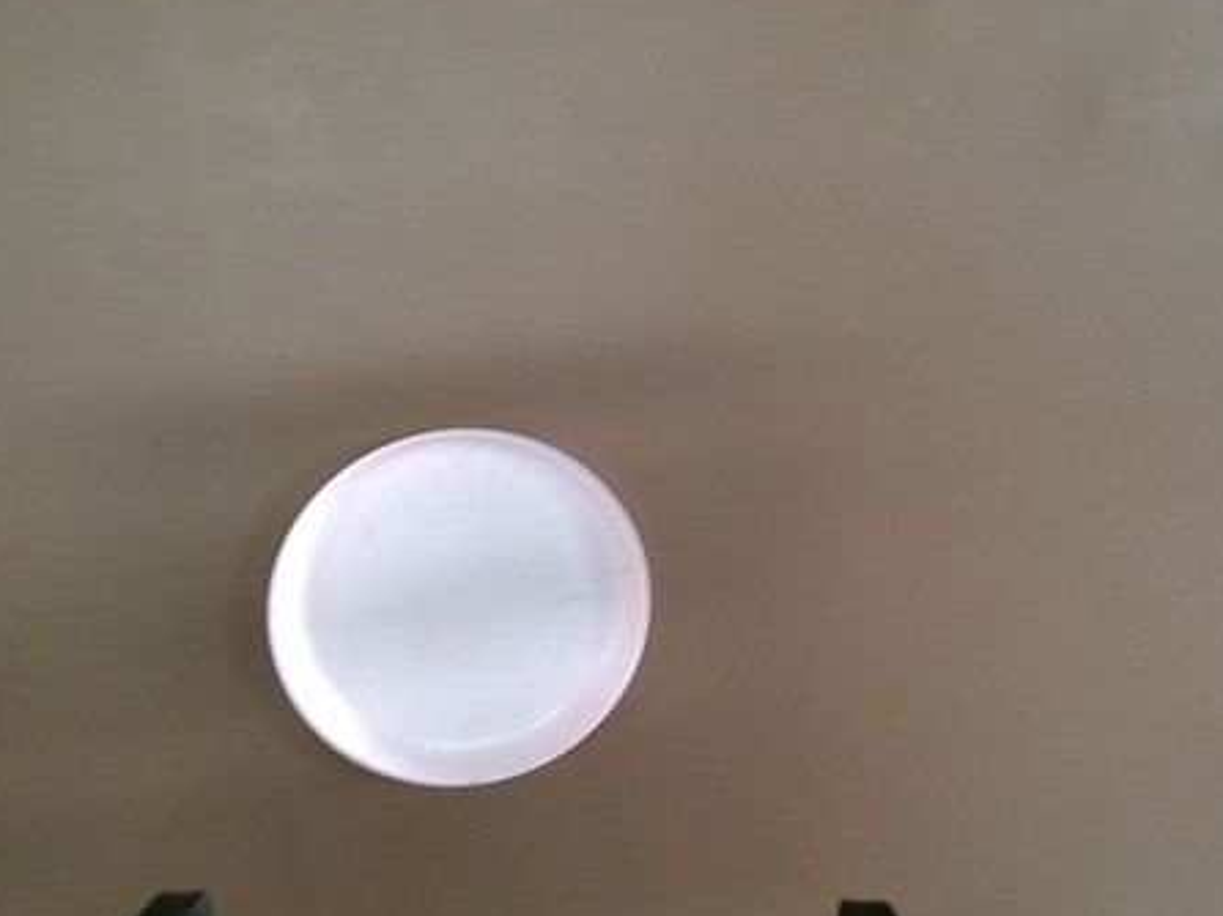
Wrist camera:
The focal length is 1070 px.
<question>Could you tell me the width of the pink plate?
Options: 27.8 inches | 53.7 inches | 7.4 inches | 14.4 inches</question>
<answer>7.4 inches</answer>
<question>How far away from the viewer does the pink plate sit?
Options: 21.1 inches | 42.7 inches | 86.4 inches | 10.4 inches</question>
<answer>21.1 inches</answer>
